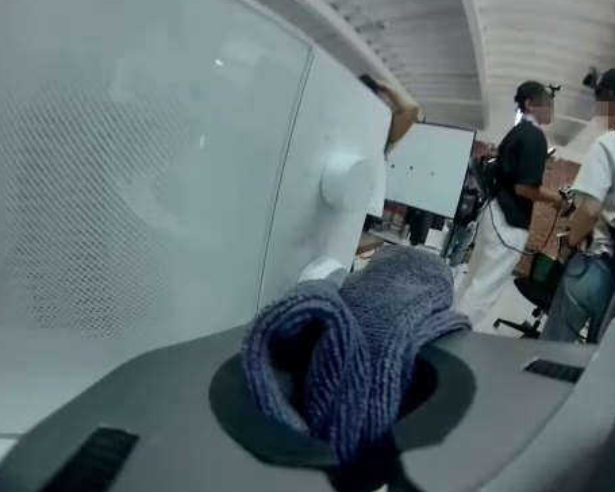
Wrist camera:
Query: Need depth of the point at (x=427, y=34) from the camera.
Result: Maybe 1.331 meters.
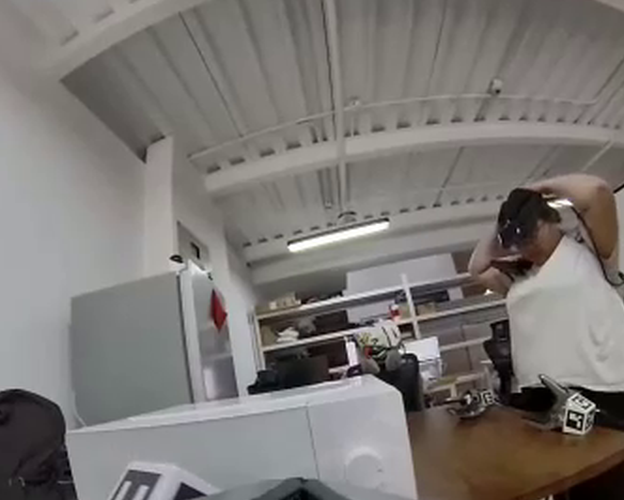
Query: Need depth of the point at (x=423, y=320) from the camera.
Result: Maybe 3.505 meters.
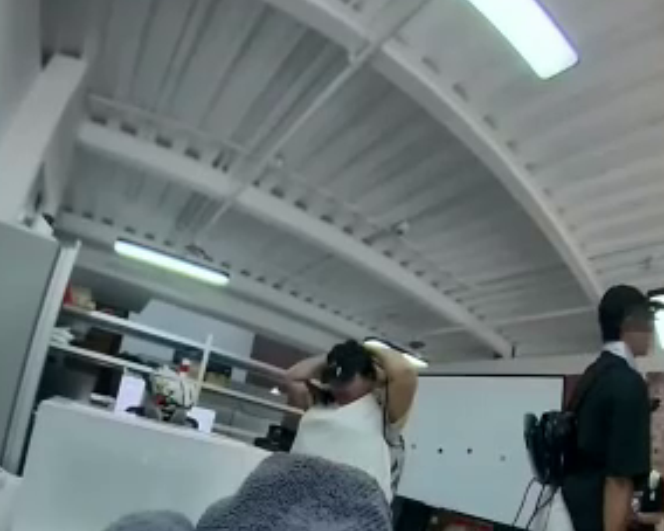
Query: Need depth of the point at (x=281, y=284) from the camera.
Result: Maybe 4.645 meters.
